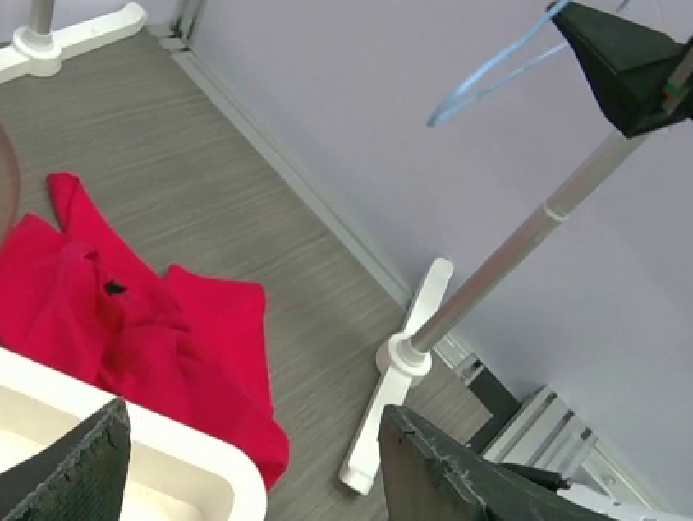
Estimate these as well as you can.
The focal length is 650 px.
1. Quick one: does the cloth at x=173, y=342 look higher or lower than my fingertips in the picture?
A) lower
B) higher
B
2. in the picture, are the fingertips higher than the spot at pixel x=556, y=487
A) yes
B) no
A
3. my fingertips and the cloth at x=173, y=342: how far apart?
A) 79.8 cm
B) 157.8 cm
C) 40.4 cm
C
